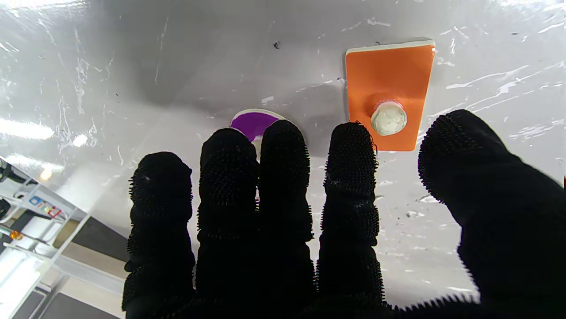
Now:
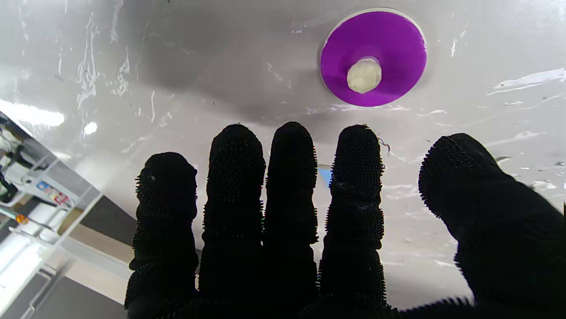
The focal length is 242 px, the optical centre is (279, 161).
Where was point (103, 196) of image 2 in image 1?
[91, 217]
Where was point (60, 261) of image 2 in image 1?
[54, 278]
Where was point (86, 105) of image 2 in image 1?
[65, 152]
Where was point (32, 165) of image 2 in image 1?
[25, 180]
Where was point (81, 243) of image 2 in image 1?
[74, 259]
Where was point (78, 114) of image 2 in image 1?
[60, 157]
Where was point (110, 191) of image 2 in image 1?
[96, 213]
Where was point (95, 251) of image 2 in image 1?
[87, 267]
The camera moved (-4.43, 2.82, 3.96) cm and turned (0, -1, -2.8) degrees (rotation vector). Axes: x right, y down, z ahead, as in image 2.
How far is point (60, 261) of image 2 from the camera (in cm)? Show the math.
Match in image 1: (54, 278)
Lens distortion: small
With the camera's turn undone = (54, 278) rotated by (0, 1, 2.8) degrees = (56, 265)
Disparity in x = 56 - 60 = -4 px, too small to triangulate
Estimated depth ≈ 50.8 cm
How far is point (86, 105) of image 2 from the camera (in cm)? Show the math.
Match in image 1: (65, 152)
Lens distortion: small
With the camera's turn undone = (65, 152) rotated by (0, 1, 2.8) degrees = (73, 142)
Disparity in y = 142 - 105 = 37 px
Pixels from centre = 142 - 161 = -19 px
Depth = (focal length * move down - pixels from centre * move ahead) / disparity = (242 * 2.82 - (-19) * 3.96) / 37 = (682.44 - (-75.24)) / 37 = 757.68 / 37 = 20.5 cm
